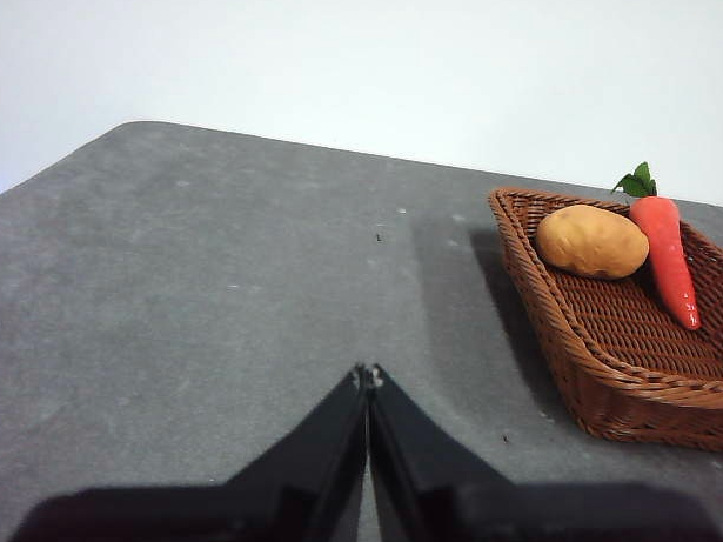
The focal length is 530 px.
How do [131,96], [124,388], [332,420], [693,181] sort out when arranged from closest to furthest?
[332,420], [124,388], [131,96], [693,181]

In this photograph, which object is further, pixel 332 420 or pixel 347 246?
pixel 347 246

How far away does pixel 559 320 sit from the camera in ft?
1.024

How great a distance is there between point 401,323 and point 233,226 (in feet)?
0.633

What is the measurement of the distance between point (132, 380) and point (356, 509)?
0.230 meters

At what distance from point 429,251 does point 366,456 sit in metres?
0.398

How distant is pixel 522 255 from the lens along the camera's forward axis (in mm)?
385

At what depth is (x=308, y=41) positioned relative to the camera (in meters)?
0.679

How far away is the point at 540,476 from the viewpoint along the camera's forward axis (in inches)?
11.28

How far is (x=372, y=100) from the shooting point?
0.716 m

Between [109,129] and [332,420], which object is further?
[109,129]

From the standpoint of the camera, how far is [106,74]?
68.8 centimetres

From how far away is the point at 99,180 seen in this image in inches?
20.95

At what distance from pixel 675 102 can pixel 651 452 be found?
0.588 m

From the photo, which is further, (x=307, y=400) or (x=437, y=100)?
(x=437, y=100)

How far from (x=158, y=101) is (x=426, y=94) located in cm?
35.3

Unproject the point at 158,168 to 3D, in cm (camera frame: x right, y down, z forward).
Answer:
(-22.1, -11.1, 58.7)

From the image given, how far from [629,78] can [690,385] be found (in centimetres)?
57.3

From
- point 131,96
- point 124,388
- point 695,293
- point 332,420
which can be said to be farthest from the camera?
point 131,96

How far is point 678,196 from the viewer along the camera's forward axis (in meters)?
0.800

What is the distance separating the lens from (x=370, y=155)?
750mm

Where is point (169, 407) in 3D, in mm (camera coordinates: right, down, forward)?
(-103, 73, 289)

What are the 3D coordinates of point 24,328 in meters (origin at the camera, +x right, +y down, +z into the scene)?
(-0.203, 0.035, 0.325)
